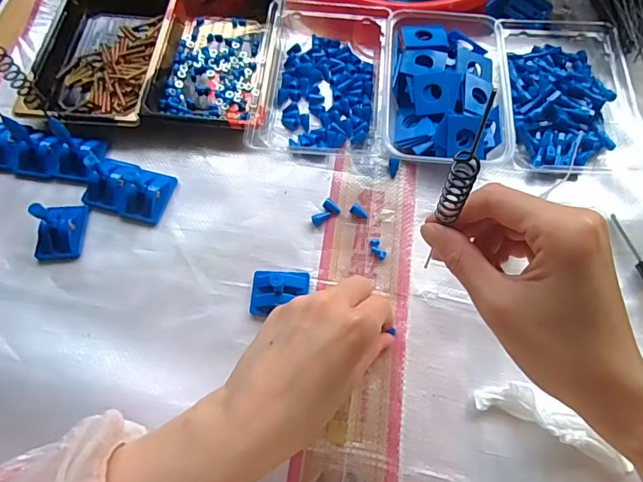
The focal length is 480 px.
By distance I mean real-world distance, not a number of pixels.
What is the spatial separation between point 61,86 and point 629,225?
1.750 ft

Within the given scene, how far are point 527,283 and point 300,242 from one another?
21.7 cm

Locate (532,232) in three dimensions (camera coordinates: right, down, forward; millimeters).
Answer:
(100, -4, 216)

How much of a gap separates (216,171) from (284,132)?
0.07 m

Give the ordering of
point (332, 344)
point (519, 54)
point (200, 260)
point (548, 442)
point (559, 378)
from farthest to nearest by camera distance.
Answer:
point (519, 54)
point (200, 260)
point (548, 442)
point (332, 344)
point (559, 378)

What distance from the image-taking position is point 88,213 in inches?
16.61

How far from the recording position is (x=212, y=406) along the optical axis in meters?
0.29

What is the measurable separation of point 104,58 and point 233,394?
1.190 feet

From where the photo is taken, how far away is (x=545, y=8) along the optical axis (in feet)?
1.52

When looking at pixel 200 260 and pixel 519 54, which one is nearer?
pixel 200 260

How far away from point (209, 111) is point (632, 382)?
38.9cm

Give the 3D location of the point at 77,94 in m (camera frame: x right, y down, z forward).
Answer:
(-0.229, -0.141, 0.464)

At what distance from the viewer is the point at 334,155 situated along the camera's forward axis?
431 millimetres

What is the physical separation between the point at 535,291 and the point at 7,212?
41.3 cm

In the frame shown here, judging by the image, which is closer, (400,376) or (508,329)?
(508,329)

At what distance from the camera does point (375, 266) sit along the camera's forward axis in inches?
15.46

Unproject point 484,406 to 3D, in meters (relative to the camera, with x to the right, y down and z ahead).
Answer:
(0.118, 0.117, 0.346)

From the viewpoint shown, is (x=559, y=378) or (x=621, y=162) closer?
(x=559, y=378)

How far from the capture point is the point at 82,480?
266 millimetres

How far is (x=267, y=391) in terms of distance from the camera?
284mm

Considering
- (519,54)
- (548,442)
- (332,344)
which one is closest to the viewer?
(332,344)

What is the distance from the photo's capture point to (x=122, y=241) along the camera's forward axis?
41.5 centimetres

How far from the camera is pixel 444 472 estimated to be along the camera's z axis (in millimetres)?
342
